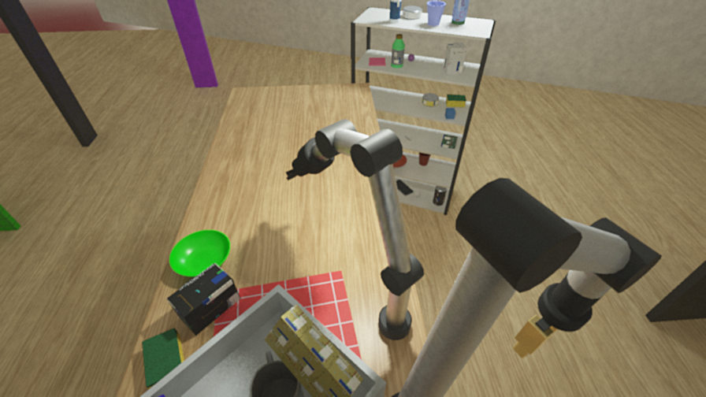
Input: So how far away from us is the box seen at [204, 298] in this picture?
(A) 74.9 centimetres
(B) 36.3 centimetres
Output: (A) 74.9 centimetres
Input: I need the actual distance from the bowl seen at [199, 252] to point [22, 202], not the on-screen one.
(A) 321.0 centimetres
(B) 204.8 centimetres
Output: (B) 204.8 centimetres
Input: Estimate the camera's range to the mug seen at [274, 380].
(A) 32.7 centimetres
(B) 70.2 centimetres
Output: (B) 70.2 centimetres
Input: Range to the bowl seen at [199, 252]?
(A) 49.0 centimetres
(B) 93.7 centimetres
Output: (B) 93.7 centimetres
